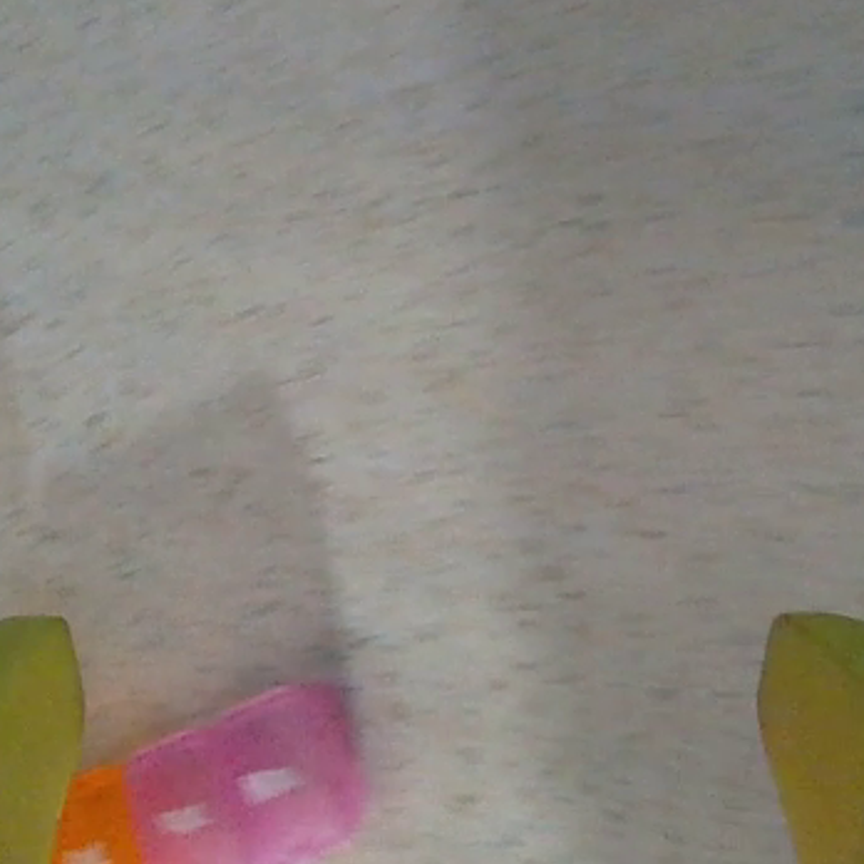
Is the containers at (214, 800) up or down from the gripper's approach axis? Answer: down
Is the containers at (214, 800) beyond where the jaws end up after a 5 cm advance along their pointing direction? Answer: yes
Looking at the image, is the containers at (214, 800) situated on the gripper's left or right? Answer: left
